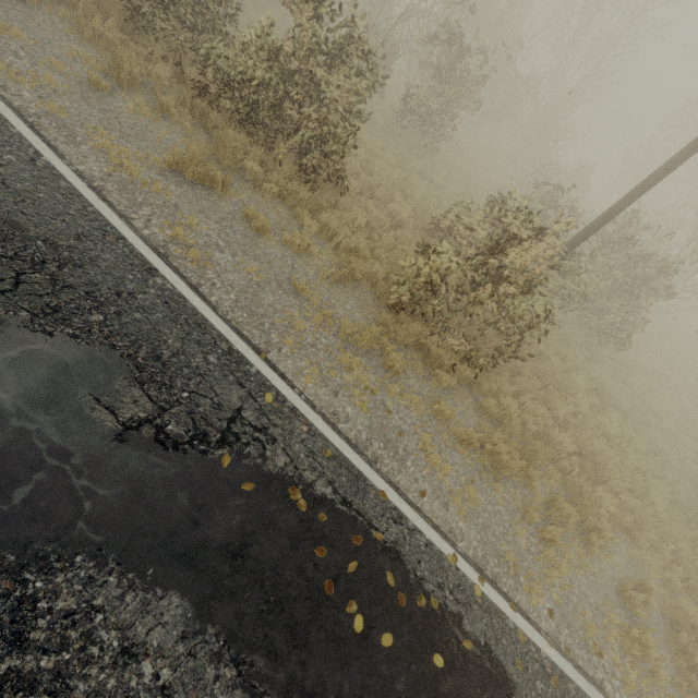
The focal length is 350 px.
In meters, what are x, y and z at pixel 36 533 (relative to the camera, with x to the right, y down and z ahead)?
(-2.61, 1.54, 2.92)

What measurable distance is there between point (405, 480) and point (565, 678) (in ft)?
10.8

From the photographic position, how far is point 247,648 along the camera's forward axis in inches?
126

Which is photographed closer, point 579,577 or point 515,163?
point 579,577

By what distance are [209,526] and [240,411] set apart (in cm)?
134

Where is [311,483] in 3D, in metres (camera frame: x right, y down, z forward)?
(-0.47, 1.70, 4.40)

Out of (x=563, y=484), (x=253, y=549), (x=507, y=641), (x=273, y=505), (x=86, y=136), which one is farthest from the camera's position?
(x=563, y=484)

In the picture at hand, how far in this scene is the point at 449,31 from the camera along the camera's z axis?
39.4 feet

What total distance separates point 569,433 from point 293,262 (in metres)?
6.84

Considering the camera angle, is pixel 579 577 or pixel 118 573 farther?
pixel 579 577

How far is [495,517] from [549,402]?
3.78 metres

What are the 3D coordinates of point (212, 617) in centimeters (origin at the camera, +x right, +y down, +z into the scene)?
(-125, 245, 319)

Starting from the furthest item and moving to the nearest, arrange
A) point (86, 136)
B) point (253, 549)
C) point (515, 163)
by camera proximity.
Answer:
point (515, 163), point (86, 136), point (253, 549)

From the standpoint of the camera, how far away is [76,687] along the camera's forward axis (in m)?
2.59

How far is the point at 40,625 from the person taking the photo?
266cm

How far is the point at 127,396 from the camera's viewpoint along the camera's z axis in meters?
3.86

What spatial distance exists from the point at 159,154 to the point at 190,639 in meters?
7.54

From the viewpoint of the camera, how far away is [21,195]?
4.56 meters

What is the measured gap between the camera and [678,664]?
6137 mm

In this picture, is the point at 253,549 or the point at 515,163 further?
the point at 515,163

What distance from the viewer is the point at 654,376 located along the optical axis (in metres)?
13.7

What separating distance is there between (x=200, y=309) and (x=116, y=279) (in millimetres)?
1071

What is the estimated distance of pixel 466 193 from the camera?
1435 centimetres
